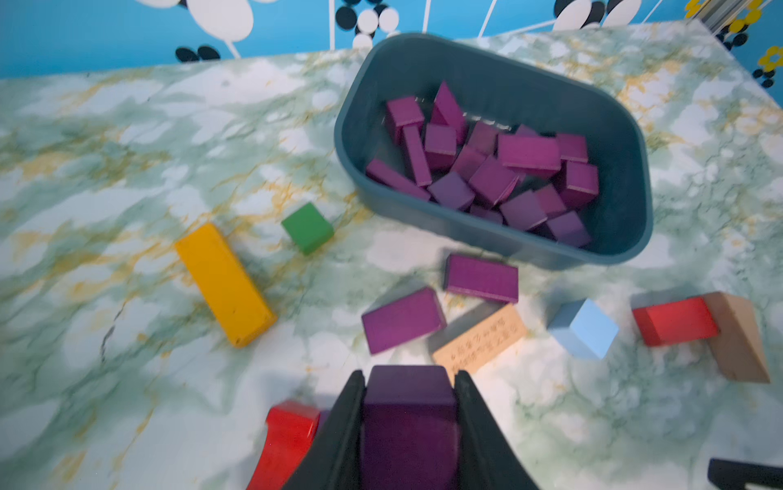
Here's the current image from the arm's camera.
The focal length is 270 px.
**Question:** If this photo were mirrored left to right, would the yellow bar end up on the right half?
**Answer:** Yes

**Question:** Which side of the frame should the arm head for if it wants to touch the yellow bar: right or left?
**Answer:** Left

